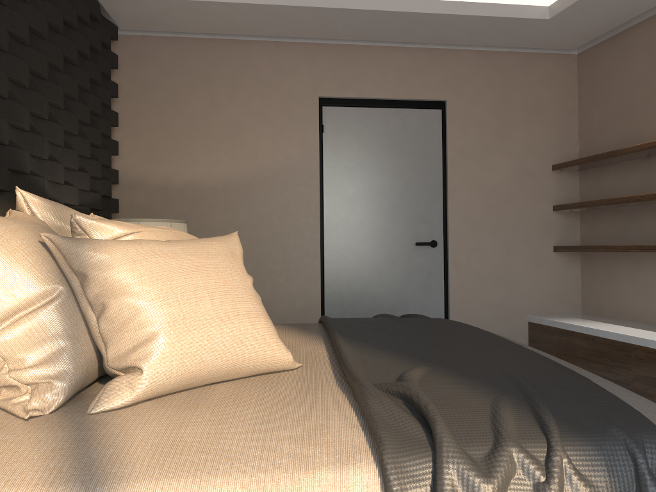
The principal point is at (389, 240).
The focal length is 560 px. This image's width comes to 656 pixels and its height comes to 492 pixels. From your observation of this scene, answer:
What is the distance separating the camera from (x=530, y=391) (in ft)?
3.99

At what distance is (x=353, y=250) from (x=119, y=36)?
230 cm

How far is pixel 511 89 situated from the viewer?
14.8 ft

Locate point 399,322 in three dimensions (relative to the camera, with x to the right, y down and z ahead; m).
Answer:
(0.04, 0.33, 2.29)

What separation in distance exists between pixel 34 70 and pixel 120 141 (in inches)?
55.9

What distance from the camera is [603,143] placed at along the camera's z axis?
431 cm

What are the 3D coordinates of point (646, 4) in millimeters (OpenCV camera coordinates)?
(1664, -1533, 3658)

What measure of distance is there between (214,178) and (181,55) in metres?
0.93

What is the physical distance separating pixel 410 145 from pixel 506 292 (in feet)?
4.56

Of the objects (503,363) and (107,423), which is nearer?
(107,423)

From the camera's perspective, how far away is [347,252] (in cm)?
434

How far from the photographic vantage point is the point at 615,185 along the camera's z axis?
13.7 feet

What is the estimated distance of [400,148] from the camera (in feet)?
14.5

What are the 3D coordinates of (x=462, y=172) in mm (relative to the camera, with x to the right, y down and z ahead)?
(574, -533, 4435)

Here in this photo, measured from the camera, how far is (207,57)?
164 inches

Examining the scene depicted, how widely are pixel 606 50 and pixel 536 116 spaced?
695 millimetres

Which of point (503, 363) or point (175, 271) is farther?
point (503, 363)

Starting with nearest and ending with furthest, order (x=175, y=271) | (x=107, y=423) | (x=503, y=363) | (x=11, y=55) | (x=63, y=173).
(x=107, y=423)
(x=175, y=271)
(x=503, y=363)
(x=11, y=55)
(x=63, y=173)

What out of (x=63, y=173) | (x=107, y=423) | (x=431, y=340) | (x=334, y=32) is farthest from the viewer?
(x=334, y=32)

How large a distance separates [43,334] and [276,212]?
120 inches

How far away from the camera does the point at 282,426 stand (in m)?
1.09

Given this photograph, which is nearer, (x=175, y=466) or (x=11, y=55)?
(x=175, y=466)

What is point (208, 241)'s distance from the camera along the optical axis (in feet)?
4.90
